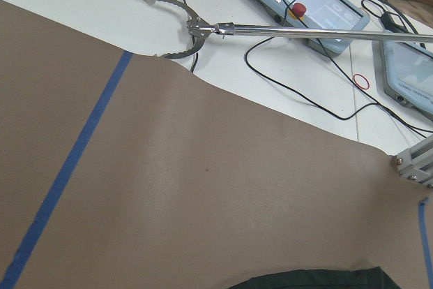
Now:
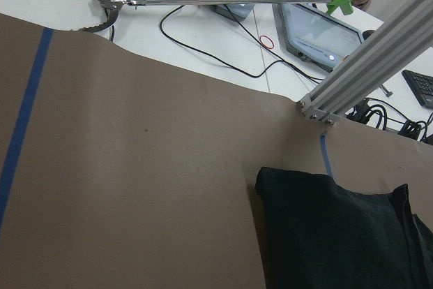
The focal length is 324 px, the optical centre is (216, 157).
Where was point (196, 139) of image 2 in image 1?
[262, 188]
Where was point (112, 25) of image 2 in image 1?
[196, 52]
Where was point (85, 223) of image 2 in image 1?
[119, 269]
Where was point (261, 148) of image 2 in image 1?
[339, 208]
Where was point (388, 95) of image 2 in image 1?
out of view
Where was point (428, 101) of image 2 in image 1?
out of view
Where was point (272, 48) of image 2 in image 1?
[366, 89]
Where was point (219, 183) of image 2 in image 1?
[281, 245]
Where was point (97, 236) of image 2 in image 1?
[128, 287]
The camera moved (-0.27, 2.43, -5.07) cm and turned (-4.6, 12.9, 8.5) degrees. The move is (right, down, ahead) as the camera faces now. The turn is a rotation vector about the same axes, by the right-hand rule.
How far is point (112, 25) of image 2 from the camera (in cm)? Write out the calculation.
In image 1: (196, 52)
Lens distortion: small
With the camera's turn undone = (196, 52) rotated by (4.6, -12.9, -8.5) degrees = (100, 27)
Disparity in x = 100 - 112 = -12 px
Pixels from centre = 100 - 216 = -116 px
Depth = (focal length * move right - pixels from centre * move ahead) / disparity = (324 * (-0.27) - (-116) * (-5.07)) / (-12) = (-87.48 - 588.12) / (-12) = -675.6 / (-12) = 56.3 cm
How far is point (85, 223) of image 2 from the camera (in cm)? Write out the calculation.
In image 1: (119, 269)
Lens distortion: small
With the camera's turn undone = (119, 269) rotated by (4.6, -12.9, -8.5) degrees = (54, 269)
Disparity in y = 269 - 223 = 46 px
Pixels from centre = 269 - 157 = 112 px
Depth = (focal length * move down - pixels from centre * move ahead) / disparity = (324 * 2.43 - 112 * (-5.07)) / 46 = (787.32 - (-567.84)) / 46 = 1355.16 / 46 = 29.5 cm
